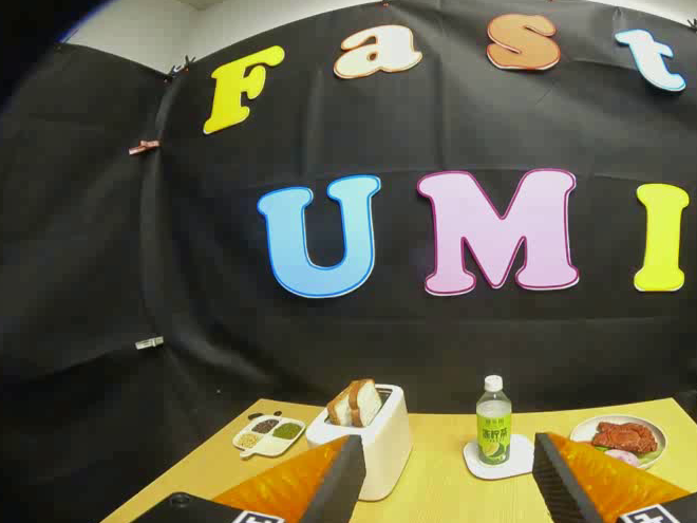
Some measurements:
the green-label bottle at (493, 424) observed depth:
46.8 centimetres
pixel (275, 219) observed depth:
92.4 centimetres
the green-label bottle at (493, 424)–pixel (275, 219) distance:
76.2 centimetres
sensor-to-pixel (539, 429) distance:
56.6 centimetres
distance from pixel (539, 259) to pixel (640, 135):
46.8 centimetres
